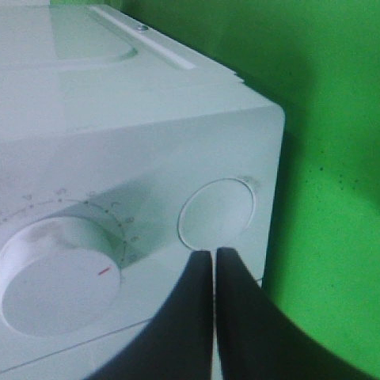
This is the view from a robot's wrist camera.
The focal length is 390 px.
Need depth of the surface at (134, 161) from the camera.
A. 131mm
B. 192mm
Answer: A. 131mm
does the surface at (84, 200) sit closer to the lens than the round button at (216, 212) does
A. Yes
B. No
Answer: A. Yes
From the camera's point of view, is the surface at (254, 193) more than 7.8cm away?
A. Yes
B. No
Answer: A. Yes
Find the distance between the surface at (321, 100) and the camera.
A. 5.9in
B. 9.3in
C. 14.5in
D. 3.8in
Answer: A. 5.9in
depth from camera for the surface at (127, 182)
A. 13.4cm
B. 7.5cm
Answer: A. 13.4cm
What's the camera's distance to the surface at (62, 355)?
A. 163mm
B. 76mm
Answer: A. 163mm
